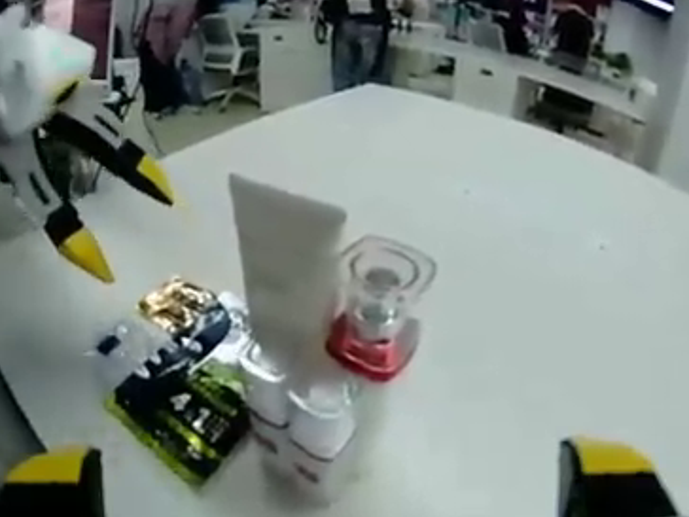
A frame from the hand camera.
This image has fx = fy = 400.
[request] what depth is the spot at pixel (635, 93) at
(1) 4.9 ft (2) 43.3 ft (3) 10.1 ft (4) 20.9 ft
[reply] 3
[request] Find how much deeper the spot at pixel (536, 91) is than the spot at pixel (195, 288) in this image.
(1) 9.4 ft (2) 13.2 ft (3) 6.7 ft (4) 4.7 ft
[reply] 3
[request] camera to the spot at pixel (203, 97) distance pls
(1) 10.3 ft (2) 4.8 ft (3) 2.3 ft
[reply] 1
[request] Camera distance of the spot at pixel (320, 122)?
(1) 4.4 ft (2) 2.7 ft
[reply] 2
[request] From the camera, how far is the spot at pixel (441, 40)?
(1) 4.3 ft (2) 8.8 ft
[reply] 2
